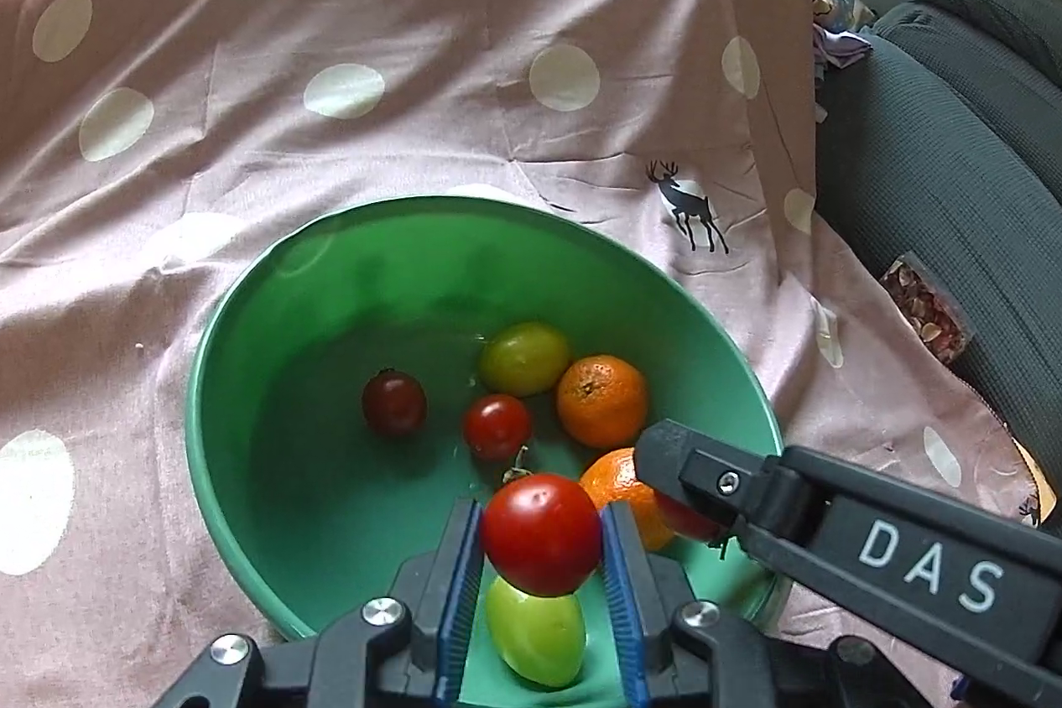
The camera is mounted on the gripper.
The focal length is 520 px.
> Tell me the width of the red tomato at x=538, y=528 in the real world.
My estimate is 2.8 centimetres.
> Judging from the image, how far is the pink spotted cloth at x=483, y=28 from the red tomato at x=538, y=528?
About 46.4 centimetres.
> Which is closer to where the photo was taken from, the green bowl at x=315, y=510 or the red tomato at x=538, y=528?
The closer one is the red tomato.
